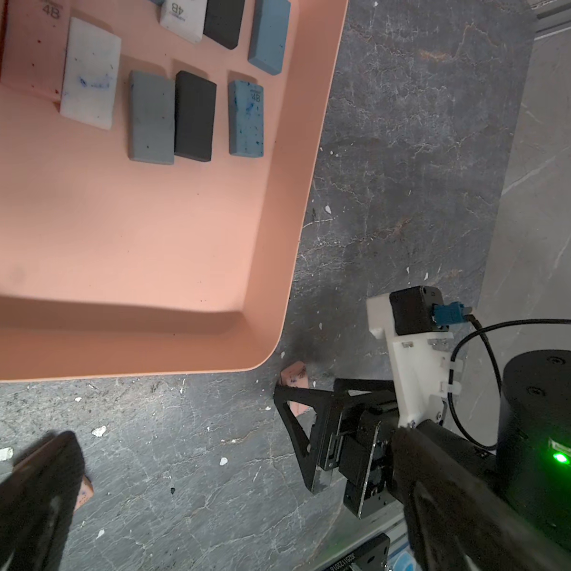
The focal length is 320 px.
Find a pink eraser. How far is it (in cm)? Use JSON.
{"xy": [35, 36], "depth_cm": 14.9}
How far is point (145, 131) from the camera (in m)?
0.179
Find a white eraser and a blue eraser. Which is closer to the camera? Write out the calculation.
White eraser: pixel (93, 52), depth ≈ 16.1 cm
Blue eraser: pixel (245, 93), depth ≈ 21.1 cm
Depths: 16.1 < 21.1
Closer: white eraser
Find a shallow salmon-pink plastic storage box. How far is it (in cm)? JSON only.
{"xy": [108, 264], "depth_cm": 19.0}
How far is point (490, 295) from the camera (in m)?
0.537
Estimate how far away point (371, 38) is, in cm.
28.7
